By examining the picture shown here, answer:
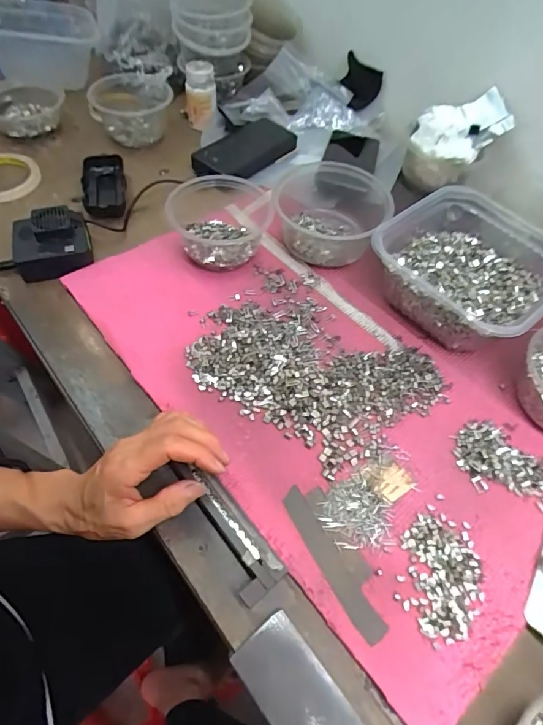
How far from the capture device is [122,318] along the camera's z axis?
468 millimetres

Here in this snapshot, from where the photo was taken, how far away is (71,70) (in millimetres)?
733

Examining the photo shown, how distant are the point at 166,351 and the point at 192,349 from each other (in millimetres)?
26

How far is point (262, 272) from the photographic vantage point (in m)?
0.515

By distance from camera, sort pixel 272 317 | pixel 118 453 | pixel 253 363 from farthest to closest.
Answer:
1. pixel 272 317
2. pixel 253 363
3. pixel 118 453

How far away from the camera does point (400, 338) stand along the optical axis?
47.9 centimetres

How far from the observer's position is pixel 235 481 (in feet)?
1.263

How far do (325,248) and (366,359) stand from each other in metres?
0.146

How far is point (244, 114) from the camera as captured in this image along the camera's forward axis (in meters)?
0.667

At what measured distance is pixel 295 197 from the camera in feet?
1.902

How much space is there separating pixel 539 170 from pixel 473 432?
38.3 cm

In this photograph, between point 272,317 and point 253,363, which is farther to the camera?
point 272,317

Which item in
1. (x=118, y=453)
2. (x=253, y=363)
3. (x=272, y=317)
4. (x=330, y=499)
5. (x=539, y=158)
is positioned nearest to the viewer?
(x=118, y=453)

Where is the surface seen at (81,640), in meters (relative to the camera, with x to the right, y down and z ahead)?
(-0.216, 0.317, 0.507)

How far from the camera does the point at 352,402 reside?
1.400ft

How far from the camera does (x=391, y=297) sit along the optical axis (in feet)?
1.604

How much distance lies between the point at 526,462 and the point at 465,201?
0.295 metres

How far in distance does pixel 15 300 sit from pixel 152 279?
0.150 m

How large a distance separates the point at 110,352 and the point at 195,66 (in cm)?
46.4

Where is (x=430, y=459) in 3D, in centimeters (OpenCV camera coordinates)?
(14.4, 8.8, 40.4)

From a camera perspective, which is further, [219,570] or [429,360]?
[429,360]

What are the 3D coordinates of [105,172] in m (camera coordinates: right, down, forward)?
(-0.228, -0.261, 0.611)

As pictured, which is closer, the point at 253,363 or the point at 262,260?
the point at 253,363
